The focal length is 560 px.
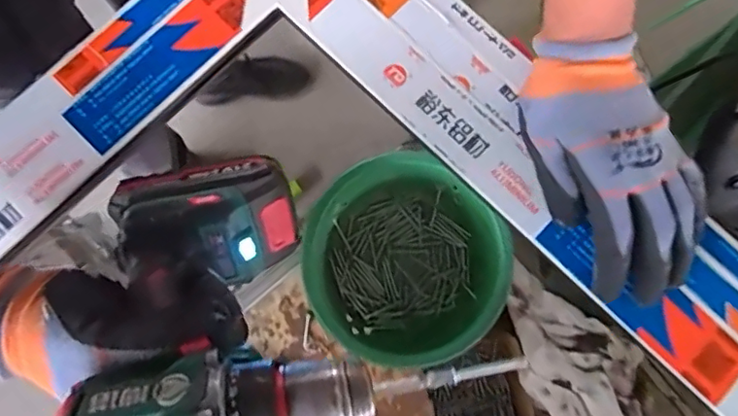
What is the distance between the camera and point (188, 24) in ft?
1.311

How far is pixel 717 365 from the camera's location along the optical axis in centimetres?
36.3

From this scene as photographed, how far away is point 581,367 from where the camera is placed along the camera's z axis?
0.574 meters

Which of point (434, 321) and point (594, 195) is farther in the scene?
point (434, 321)

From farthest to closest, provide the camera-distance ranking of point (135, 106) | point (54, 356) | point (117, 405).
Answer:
1. point (135, 106)
2. point (54, 356)
3. point (117, 405)

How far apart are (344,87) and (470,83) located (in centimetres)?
90.5

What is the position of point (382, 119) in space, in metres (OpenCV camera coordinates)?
(0.030, -0.201, 1.257)

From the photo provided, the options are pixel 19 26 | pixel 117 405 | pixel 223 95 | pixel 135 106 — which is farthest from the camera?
pixel 223 95

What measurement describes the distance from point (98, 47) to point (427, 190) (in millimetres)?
387

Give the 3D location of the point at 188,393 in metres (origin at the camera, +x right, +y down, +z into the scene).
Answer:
(-0.078, 0.080, 0.239)

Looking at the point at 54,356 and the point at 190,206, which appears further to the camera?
the point at 190,206

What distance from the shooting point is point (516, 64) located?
1.307 ft

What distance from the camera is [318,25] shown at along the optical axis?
401 millimetres

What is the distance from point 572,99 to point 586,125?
2.0cm

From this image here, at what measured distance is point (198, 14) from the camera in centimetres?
40.0

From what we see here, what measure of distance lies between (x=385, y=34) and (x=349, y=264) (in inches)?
12.64

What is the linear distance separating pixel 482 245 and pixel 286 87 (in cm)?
77.9

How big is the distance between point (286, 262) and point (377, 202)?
13.0 centimetres

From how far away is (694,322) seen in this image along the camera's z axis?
0.369 meters

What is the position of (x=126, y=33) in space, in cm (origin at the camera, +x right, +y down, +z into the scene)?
(-17.4, -12.5, 39.8)

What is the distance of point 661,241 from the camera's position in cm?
33.9

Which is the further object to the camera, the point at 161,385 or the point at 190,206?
the point at 190,206

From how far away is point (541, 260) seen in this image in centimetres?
66.6
